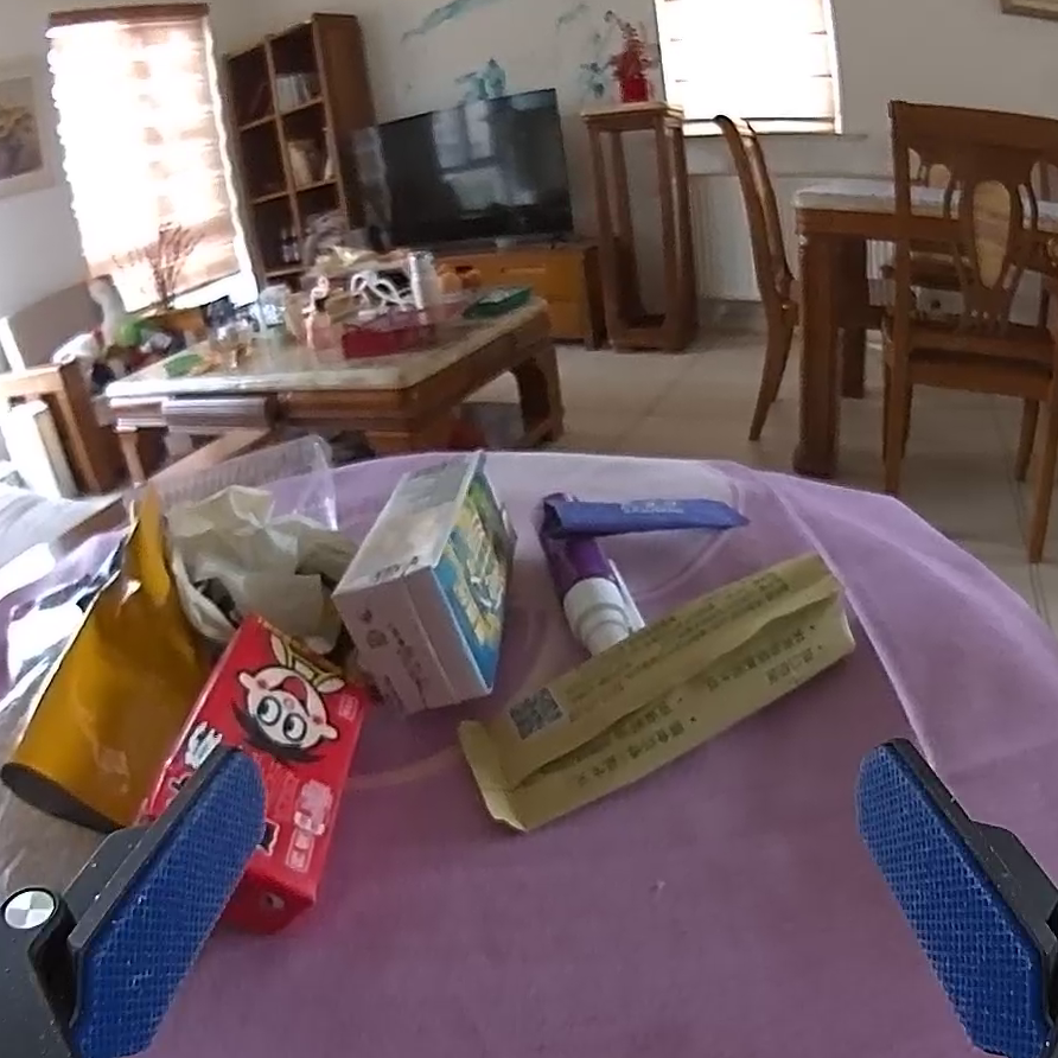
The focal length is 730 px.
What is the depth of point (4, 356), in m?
2.637
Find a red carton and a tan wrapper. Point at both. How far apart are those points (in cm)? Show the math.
Red carton: at (273, 701), depth ~ 18.0 cm
Tan wrapper: at (721, 658), depth ~ 21.6 cm
Difference in the image plane ~ 12.5 cm
Depth difference = 21.6 - 18.0 = 3.6 cm
Total distance = sqrt(difference in the image plane**2 + depth difference**2) = sqrt(12.5**2 + 3.6**2) = 13.0 cm
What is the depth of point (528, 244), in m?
3.246
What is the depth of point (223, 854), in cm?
9.3
